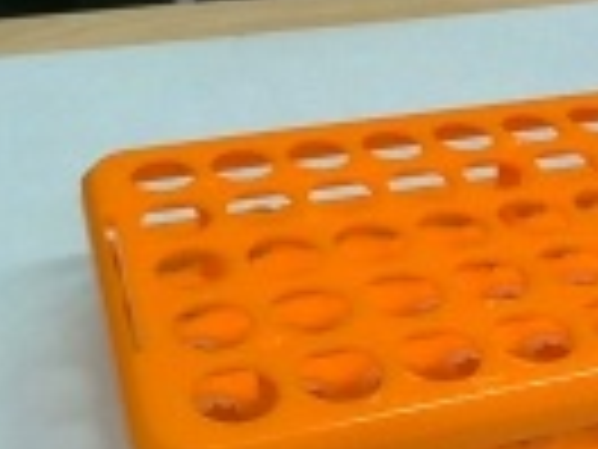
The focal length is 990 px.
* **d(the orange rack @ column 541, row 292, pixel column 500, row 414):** 4 centimetres
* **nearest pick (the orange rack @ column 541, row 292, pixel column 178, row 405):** pixel column 178, row 405
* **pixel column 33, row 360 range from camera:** 28 centimetres
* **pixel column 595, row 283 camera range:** 23 centimetres
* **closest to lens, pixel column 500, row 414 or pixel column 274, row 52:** pixel column 500, row 414
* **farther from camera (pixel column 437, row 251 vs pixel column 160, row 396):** pixel column 437, row 251
